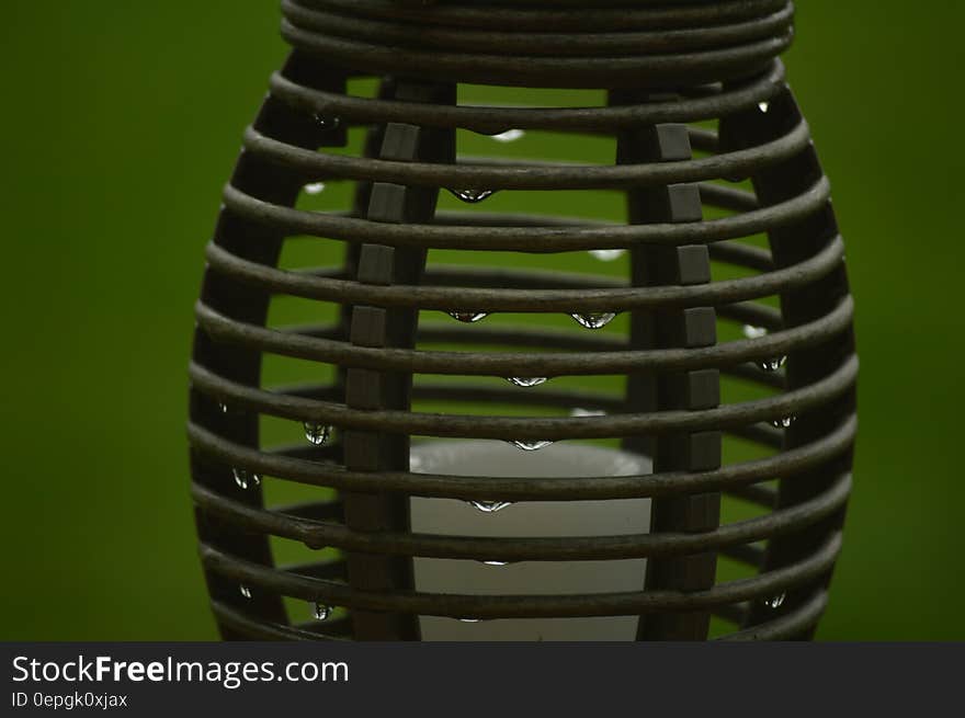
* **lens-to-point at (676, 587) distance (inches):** 18.9
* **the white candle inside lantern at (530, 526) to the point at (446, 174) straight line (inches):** 3.8
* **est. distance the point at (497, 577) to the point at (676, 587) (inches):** 2.0
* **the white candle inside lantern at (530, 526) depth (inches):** 20.6
